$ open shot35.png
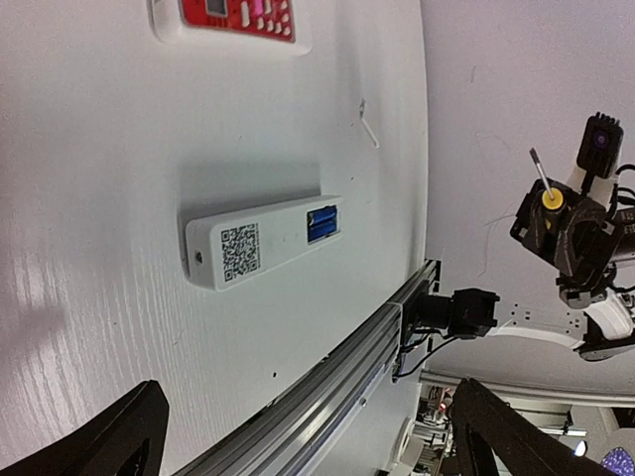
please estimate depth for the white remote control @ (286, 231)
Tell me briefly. 20.6 cm or so.
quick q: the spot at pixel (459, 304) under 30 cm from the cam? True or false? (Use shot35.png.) False.
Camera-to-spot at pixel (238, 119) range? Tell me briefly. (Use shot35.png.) Around 19.1 cm.
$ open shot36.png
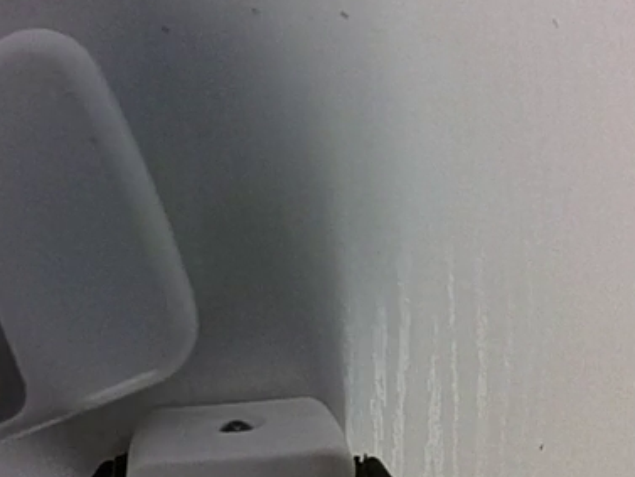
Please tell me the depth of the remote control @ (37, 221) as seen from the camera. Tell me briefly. 6.9 cm.
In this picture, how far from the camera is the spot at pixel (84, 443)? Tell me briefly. Close to 9.1 cm.
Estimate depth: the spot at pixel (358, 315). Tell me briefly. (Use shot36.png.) 10.3 cm.
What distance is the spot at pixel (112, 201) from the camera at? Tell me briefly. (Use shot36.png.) Roughly 7.2 cm.
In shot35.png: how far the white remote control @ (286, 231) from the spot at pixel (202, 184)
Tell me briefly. 6.0 cm or so.
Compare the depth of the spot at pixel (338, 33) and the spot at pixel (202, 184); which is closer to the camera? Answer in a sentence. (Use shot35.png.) The spot at pixel (202, 184) is in front.
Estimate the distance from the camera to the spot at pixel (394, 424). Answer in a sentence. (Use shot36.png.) I'd estimate 11.0 cm.
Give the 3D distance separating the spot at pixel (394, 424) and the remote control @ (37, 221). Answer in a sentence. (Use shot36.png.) They're about 7.7 cm apart.
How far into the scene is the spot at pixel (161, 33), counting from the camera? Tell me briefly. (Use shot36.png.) Approximately 8.4 cm.
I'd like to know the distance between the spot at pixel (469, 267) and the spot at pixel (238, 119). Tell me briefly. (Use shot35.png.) Somewhere around 69.9 cm.
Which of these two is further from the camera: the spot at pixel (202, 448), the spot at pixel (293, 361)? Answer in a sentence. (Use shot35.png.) The spot at pixel (293, 361) is further away.
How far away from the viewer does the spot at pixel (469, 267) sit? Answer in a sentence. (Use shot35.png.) Its depth is about 73.1 cm.
